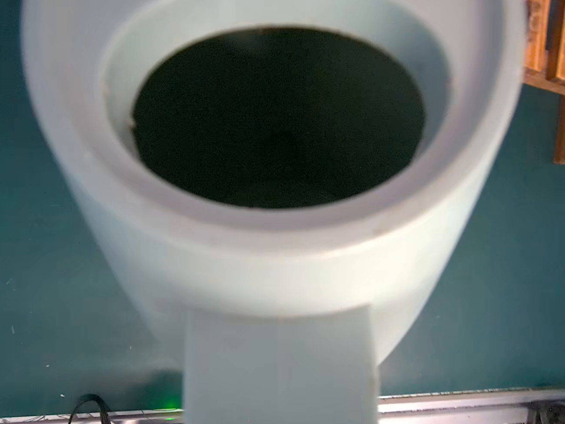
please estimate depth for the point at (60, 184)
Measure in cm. about 26.6 cm
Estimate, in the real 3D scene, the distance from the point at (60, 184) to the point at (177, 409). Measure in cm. about 23.6 cm
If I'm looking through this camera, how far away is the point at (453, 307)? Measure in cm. about 37.8 cm
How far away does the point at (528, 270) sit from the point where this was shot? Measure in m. about 0.407 m
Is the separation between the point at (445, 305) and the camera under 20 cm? no
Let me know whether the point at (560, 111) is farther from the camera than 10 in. yes
